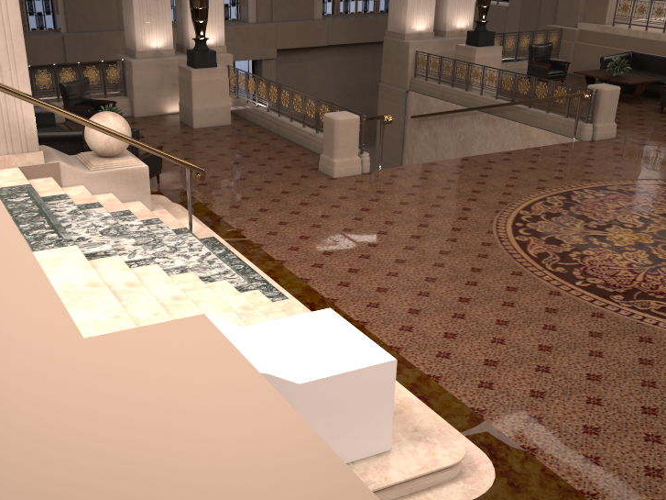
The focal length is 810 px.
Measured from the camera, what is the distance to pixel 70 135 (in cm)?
1090

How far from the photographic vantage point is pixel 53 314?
4965 mm

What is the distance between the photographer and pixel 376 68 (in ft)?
84.2

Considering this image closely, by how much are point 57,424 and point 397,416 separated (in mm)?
2457

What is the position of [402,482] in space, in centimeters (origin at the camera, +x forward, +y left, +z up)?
(482, -43, -141)

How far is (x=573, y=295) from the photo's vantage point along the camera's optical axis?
7.85 metres

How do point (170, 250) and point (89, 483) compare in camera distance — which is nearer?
point (89, 483)

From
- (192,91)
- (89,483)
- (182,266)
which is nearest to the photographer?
(89,483)

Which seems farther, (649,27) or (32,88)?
(649,27)

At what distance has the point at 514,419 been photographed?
5764 millimetres

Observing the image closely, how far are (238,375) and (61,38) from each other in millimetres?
18011

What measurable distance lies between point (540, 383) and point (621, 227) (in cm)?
410

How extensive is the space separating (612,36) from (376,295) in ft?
44.0

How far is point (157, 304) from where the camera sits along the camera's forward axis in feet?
17.9

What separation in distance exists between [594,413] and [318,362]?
91.0 inches

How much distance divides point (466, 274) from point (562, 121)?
6.68 metres

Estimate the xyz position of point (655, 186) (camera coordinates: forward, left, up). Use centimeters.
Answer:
(1132, -432, 82)

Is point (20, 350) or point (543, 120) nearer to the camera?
point (20, 350)

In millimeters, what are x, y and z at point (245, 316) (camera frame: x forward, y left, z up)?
(6184, 671, -515)

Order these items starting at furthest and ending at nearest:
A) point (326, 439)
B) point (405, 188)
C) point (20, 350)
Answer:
point (405, 188)
point (326, 439)
point (20, 350)

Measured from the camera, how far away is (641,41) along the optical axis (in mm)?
18119

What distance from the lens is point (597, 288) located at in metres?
8.04

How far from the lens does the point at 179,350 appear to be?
457cm
